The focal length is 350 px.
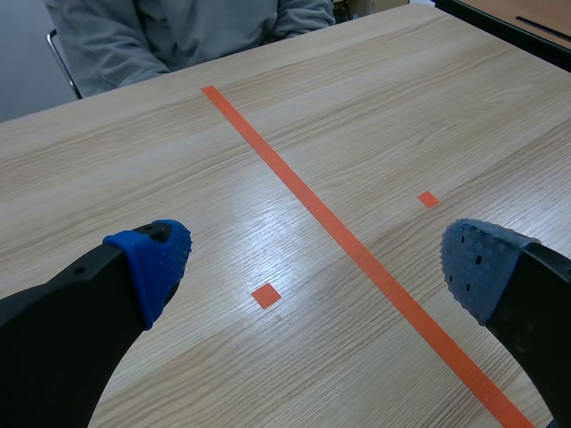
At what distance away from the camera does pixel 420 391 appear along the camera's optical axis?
27.6 cm

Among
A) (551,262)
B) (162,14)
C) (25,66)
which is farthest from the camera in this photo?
(25,66)

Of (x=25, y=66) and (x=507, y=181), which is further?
(x=25, y=66)

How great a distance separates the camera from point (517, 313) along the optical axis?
0.083 meters

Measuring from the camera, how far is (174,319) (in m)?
0.306

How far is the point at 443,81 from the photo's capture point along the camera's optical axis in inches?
21.34

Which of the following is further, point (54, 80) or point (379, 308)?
point (54, 80)

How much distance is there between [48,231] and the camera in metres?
0.358

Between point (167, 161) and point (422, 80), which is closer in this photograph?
point (167, 161)

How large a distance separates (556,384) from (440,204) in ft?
1.118

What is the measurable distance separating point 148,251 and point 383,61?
1.925ft

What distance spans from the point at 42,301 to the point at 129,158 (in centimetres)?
40.2

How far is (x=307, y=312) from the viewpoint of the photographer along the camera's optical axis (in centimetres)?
31.3

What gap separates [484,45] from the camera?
613 millimetres

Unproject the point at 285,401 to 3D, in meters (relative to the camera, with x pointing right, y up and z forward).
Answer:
(-0.002, -0.140, 0.270)

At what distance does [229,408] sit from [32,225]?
280mm

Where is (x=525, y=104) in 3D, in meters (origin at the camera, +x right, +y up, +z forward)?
(0.349, 0.172, 0.512)

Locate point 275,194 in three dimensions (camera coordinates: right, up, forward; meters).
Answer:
(-0.015, 0.030, 0.396)

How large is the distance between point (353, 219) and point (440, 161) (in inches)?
5.94

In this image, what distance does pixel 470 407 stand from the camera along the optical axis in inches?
10.61

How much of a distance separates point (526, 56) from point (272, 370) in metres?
0.662

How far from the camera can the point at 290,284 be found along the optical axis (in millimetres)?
329

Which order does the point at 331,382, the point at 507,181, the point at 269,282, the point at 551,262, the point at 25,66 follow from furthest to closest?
the point at 25,66
the point at 507,181
the point at 269,282
the point at 331,382
the point at 551,262
